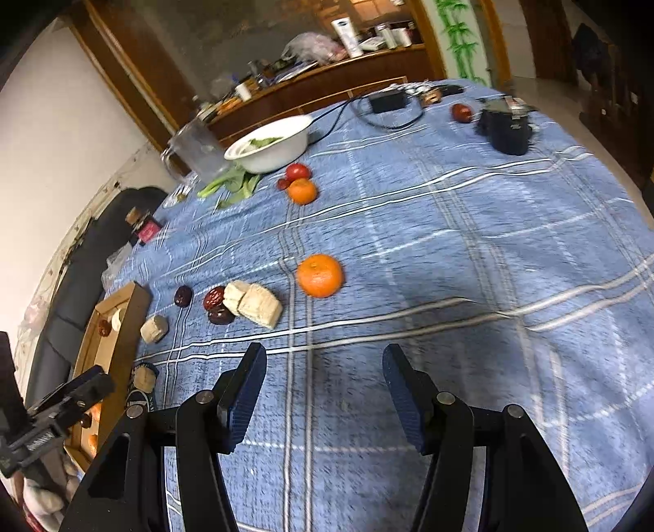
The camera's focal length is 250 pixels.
Width across the orange seen at (x=319, y=274), please.
Answer:
~1.3 inches
Which one's further back, the shallow cardboard tray seen at (x=114, y=351) or the cloth seen at (x=507, y=272)?
Answer:
the shallow cardboard tray
Distance of the orange seen at (x=319, y=274) from the lens?
Answer:
~7.2 inches
